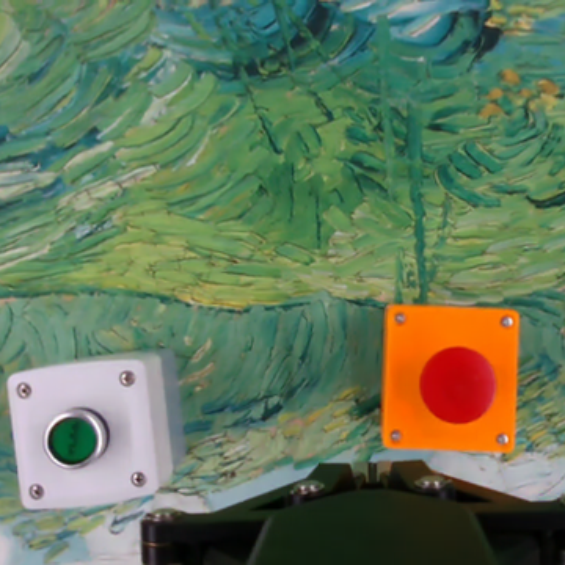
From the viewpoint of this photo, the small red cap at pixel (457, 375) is 36.4 cm away.
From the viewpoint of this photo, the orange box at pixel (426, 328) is 38.4 cm away.
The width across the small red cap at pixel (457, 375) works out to 3.8 cm.
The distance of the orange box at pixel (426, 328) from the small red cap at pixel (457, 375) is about 3.4 cm.
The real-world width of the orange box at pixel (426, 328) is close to 7.3 cm.
